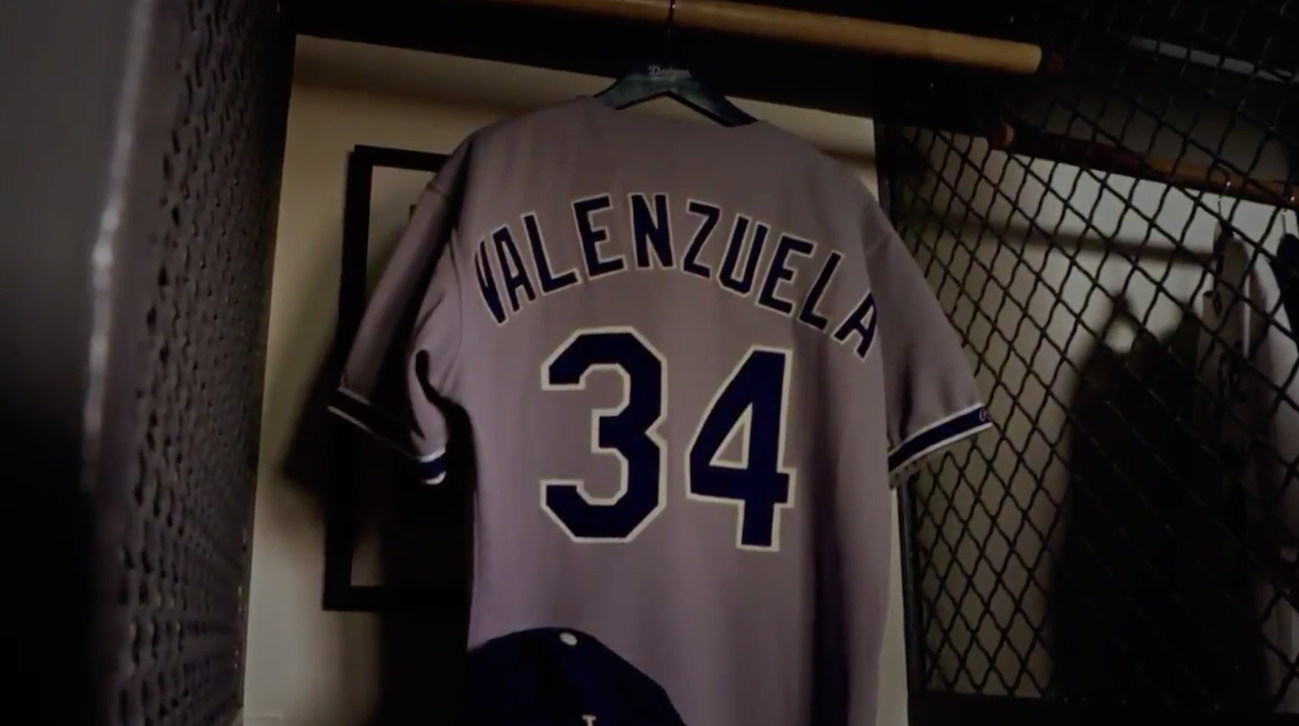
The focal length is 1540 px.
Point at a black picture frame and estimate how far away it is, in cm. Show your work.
Location: (352, 434)
Endpoints: (364, 145), (364, 609)
Size in pixels = 609 - 145 = 464 px
Real size ≈ 51.3 cm
Distance = focal length × real size / size in pixels = 1540 × 51.3 / 464 = 170.3 cm
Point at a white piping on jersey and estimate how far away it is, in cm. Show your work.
Location: (939, 442)
Endpoints: (890, 470), (986, 407)
Size in pixels = √((986 - 890)² + (470 - 407)²) = 115 px
Real size ≈ 11.5 cm
Distance = focal length × real size / size in pixels = 1540 × 11.5 / 115 = 154.0 cm
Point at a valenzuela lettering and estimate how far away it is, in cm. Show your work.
Location: (656, 247)
Endpoints: (477, 243), (870, 294)
Size in pixels = √((870 - 477)² + (294 - 243)²) = 396 px
Real size ≈ 40.6 cm
Distance = focal length × real size / size in pixels = 1540 × 40.6 / 396 = 157.9 cm
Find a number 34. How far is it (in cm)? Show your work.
Location: (648, 449)
Endpoints: (542, 387), (794, 473)
Size in pixels = √((794 - 542)² + (473 - 387)²) = 266 px
Real size ≈ 26.5 cm
Distance = focal length × real size / size in pixels = 1540 × 26.5 / 266 = 153.4 cm
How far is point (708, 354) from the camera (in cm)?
156.6
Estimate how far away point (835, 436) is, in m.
1.529
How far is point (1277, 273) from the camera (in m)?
1.748
